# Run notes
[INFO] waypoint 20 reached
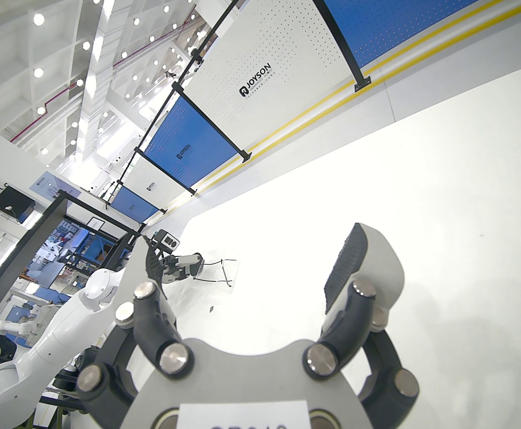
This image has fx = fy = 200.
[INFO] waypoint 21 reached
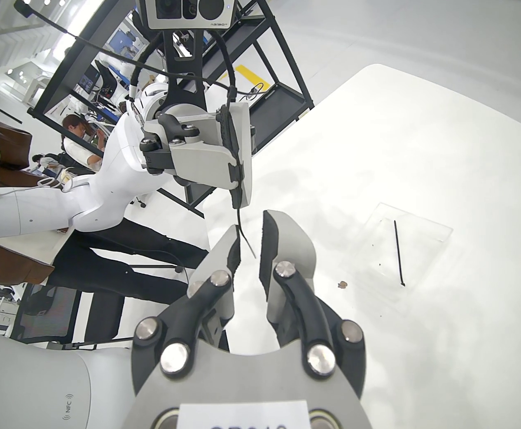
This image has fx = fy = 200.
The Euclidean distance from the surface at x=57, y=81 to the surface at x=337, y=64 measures 149 centimetres.
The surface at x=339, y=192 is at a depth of 37 centimetres.
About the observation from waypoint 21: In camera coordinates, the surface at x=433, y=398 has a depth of 20 centimetres.
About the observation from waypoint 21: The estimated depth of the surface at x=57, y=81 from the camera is 52 centimetres.
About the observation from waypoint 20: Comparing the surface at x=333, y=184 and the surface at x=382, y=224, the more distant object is the surface at x=333, y=184.
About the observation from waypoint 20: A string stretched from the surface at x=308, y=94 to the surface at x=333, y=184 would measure 171 centimetres.
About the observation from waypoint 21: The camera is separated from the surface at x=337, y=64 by 129 centimetres.
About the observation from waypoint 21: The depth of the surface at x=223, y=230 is 49 centimetres.
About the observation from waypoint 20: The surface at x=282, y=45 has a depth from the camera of 142 centimetres.
